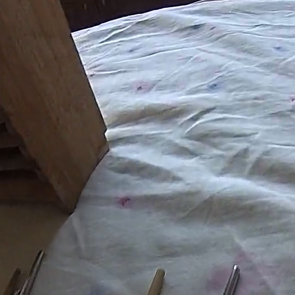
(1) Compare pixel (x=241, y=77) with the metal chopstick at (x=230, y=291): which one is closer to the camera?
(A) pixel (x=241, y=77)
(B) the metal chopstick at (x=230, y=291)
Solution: (B) the metal chopstick at (x=230, y=291)
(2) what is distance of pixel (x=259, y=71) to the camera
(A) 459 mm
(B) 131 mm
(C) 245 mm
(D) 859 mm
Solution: (C) 245 mm
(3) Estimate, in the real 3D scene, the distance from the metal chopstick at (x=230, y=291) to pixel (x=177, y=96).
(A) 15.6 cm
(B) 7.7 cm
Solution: (A) 15.6 cm
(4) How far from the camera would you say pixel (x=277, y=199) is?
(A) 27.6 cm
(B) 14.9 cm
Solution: (B) 14.9 cm
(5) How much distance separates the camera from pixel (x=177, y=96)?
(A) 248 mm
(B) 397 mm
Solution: (A) 248 mm
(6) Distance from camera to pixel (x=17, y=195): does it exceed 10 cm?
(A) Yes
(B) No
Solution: (A) Yes
